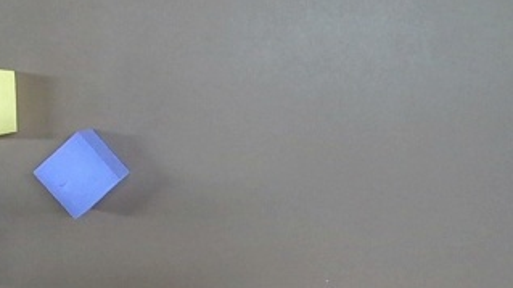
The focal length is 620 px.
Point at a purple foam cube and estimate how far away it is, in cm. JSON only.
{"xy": [82, 171], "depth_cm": 58.8}
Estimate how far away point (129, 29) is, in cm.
62.5
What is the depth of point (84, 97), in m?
0.637
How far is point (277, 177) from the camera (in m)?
0.645
